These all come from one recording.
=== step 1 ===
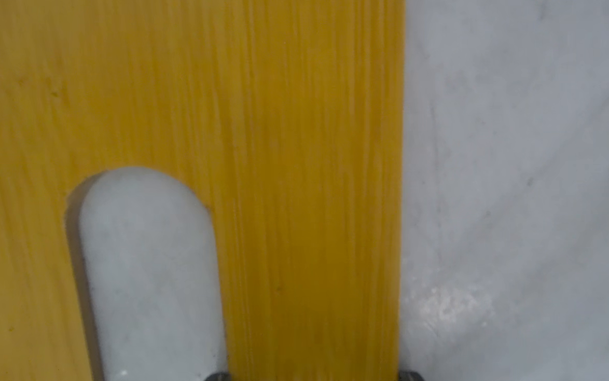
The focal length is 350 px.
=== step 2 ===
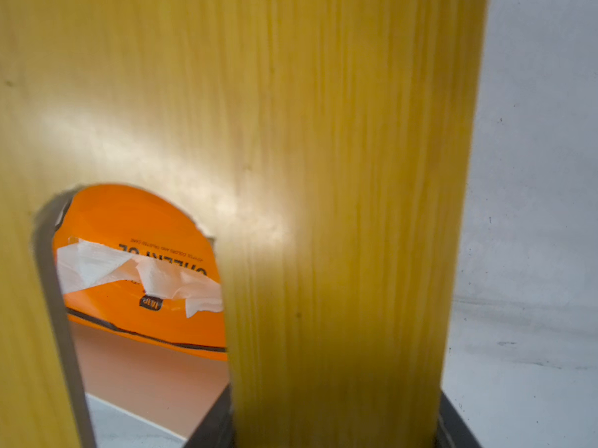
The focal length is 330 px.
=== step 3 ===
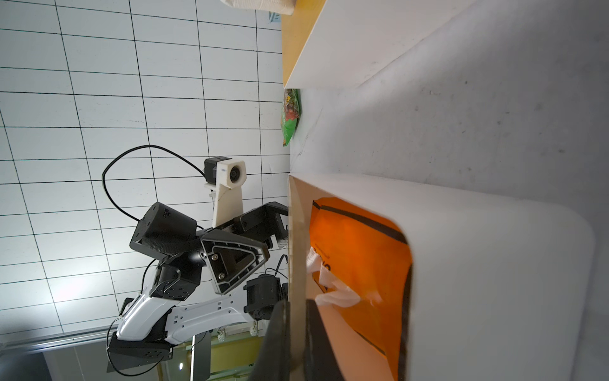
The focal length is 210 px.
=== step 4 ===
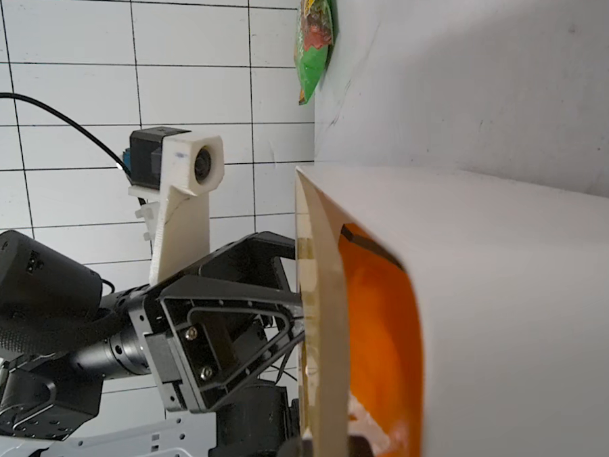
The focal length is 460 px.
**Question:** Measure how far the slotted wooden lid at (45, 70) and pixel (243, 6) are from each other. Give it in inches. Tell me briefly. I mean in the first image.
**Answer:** Straight line: 1.8 inches.

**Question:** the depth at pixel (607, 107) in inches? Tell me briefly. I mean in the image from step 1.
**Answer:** I'd say 3.1 inches.

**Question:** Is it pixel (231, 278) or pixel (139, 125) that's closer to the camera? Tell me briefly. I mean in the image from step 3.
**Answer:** pixel (231, 278)

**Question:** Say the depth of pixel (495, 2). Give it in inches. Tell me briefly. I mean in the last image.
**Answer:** Pixel (495, 2) sits about 8.4 inches away.

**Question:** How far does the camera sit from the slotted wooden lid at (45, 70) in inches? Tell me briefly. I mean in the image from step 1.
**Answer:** 3.2 inches from the camera.

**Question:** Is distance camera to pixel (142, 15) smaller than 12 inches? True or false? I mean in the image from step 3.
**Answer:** false

